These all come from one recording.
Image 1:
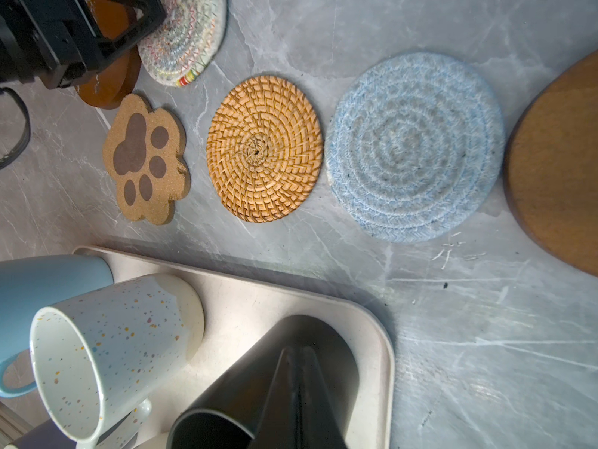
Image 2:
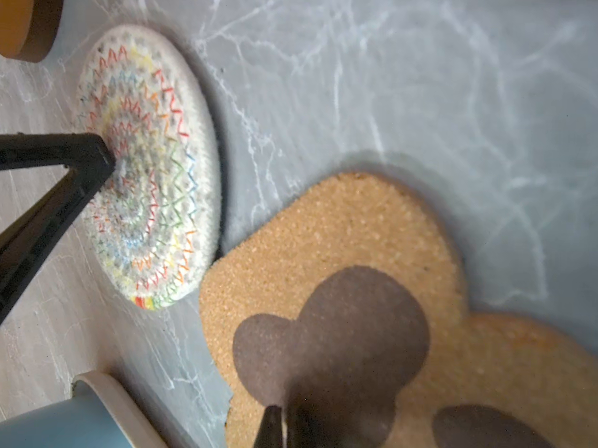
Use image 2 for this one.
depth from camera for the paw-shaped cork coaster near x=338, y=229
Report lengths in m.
Maybe 0.080 m.
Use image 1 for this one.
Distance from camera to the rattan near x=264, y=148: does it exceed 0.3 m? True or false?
False.
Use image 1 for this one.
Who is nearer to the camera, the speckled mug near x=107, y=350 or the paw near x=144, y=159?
The speckled mug, I think.
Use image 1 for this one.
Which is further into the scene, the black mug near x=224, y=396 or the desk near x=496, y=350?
The farther one is the desk.
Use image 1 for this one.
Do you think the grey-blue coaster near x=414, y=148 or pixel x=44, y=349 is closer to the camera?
The grey-blue coaster near x=414, y=148, it seems.
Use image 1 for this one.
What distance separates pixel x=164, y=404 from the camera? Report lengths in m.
It's roughly 0.287 m from the lens.
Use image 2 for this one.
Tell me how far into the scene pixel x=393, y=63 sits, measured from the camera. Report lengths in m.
It's about 0.073 m away.
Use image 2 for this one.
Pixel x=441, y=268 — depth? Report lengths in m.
I'd say 0.067 m.
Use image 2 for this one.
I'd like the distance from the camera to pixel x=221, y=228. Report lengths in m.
The camera is 0.113 m from pixel x=221, y=228.
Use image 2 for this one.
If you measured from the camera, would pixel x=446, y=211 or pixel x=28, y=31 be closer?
Pixel x=446, y=211 is closer to the camera.
